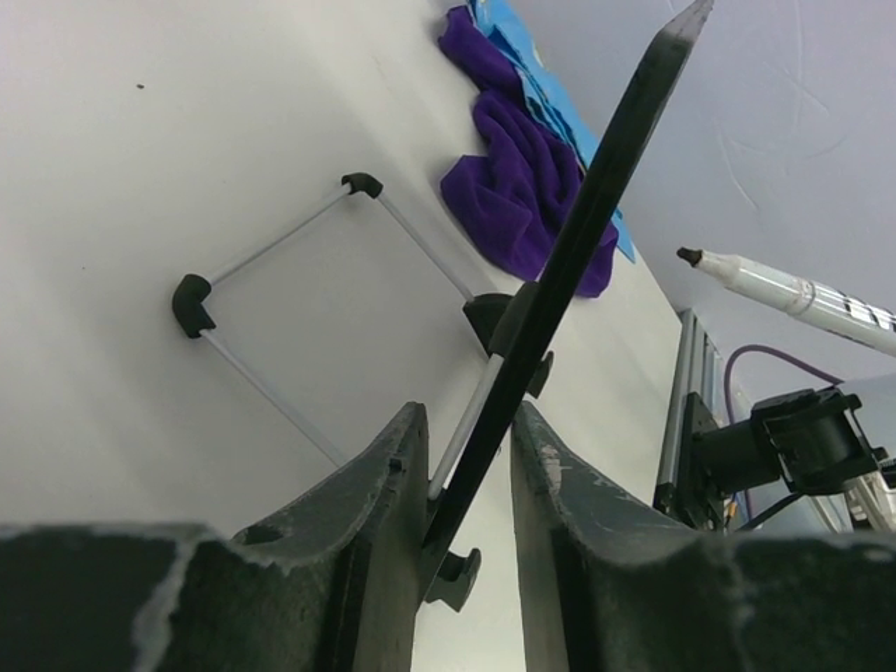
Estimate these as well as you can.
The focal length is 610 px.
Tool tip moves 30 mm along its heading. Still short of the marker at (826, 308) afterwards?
no
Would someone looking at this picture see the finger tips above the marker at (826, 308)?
no
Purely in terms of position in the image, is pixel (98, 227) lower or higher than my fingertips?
higher
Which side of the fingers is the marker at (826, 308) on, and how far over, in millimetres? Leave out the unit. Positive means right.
84
